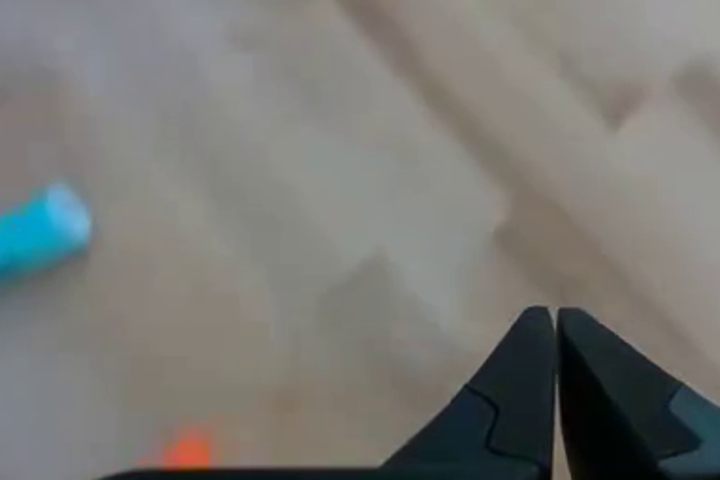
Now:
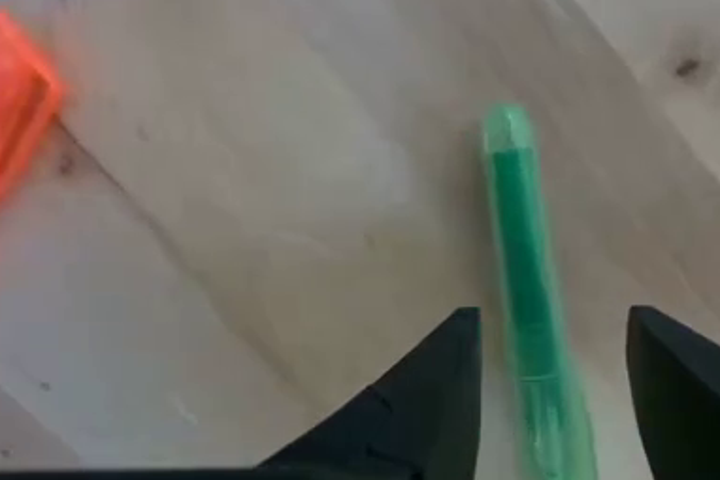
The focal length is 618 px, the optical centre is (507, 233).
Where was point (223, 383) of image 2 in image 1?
out of view
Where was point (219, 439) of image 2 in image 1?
out of view
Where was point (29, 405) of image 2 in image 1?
out of view
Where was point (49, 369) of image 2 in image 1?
out of view
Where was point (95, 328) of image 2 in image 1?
out of view
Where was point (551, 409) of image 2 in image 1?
out of view
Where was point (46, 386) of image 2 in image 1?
out of view
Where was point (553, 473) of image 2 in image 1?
out of view
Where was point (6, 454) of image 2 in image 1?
out of view
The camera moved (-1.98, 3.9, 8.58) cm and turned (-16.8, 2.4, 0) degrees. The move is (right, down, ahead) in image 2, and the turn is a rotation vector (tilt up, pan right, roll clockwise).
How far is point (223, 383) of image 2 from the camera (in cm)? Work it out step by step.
Same point in image 1: out of view, so can't triangulate
Depth: about 12.1 cm
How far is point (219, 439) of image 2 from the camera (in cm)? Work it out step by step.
Same point in image 1: out of view, so can't triangulate
Depth: about 12.2 cm
